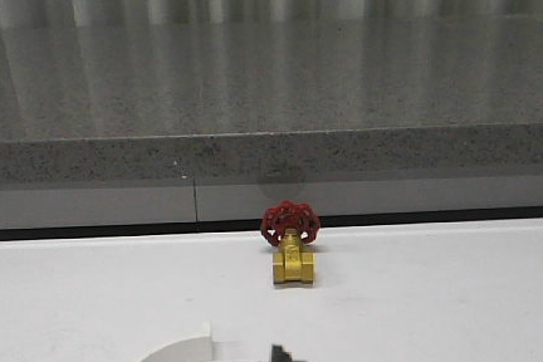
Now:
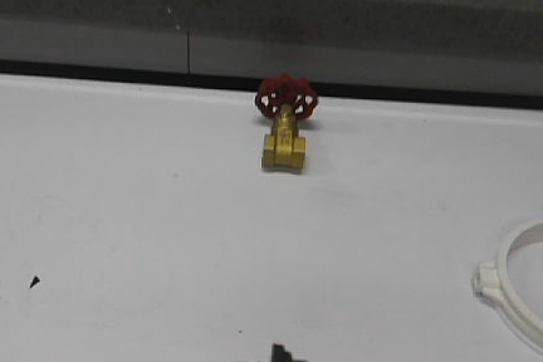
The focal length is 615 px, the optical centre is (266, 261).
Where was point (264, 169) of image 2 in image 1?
[275, 286]
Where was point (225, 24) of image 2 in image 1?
[227, 169]
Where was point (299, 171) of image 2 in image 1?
[310, 285]
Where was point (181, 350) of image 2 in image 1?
out of view
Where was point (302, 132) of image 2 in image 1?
[309, 256]
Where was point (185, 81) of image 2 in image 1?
[194, 228]
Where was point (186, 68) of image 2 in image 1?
[194, 217]
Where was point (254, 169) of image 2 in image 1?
[265, 287]
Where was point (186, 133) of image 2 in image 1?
[197, 267]
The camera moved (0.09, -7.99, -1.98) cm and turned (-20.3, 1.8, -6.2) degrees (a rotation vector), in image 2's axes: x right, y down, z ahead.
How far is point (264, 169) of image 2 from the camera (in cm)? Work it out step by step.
Match in image 1: (275, 286)
Lens distortion: small
With the camera's turn undone = (275, 286) rotated by (20.3, -1.8, 6.2) degrees = (265, 62)
Parallax in y = 62 - 169 = -107 px
Pixels from centre = 62 - 261 = -199 px
Depth = (focal length × move down - pixels from centre × move ahead) / parallax = (615 × (-7.99) - (-199) × (-1.98)) / (-107) = (-4913.85 - 394.02) / (-107) = -5307.87 / (-107) = 49.6 cm
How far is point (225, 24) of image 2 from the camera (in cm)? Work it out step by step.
Match in image 1: (227, 169)
Lens distortion: small
With the camera's turn undone = (227, 169) rotated by (20.3, -1.8, 6.2) degrees = (226, -83)
Parallax in y = -83 - 24 = -107 px
Pixels from centre = -83 - 261 = -344 px
Depth = (focal length × move down - pixels from centre × move ahead) / parallax = (615 × (-7.99) - (-344) × (-1.98)) / (-107) = (-4913.85 - 681.12) / (-107) = -5594.97 / (-107) = 52.3 cm
